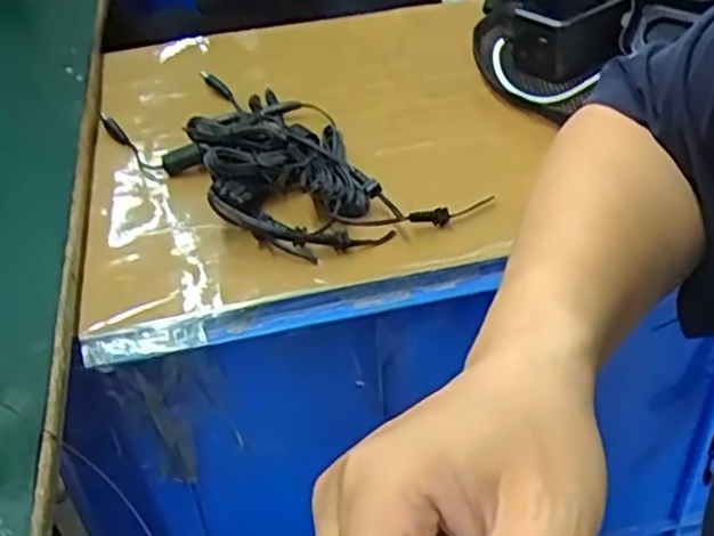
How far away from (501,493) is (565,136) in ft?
0.762

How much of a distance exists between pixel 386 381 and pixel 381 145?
0.174m

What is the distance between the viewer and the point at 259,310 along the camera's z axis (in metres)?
0.405

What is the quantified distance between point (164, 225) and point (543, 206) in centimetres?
24.9

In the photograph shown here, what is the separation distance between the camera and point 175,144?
0.524 meters

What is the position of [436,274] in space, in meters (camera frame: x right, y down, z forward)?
(0.044, 0.003, 0.417)

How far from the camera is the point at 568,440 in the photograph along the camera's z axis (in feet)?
0.704

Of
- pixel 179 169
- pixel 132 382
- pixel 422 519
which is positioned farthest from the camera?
pixel 179 169

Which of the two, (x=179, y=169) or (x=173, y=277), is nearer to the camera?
(x=173, y=277)

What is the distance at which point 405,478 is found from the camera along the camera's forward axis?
0.193 metres

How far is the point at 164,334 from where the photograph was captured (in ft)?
1.307

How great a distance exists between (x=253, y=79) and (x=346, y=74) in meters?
0.087

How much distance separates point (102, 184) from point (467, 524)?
0.391 metres

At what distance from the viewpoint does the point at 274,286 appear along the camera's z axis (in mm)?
409

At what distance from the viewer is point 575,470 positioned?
20.7 cm

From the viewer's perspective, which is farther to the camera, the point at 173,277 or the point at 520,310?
the point at 173,277

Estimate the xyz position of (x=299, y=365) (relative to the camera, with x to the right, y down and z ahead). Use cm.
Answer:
(-3.3, 5.5, 43.2)

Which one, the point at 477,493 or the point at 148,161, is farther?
the point at 148,161

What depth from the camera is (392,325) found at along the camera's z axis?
1.388ft

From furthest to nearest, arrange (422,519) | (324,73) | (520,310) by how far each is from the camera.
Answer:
(324,73), (520,310), (422,519)

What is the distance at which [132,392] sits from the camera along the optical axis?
1.355 ft

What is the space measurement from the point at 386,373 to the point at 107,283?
170mm

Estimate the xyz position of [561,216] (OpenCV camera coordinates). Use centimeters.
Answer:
(8.7, -2.2, 32.3)
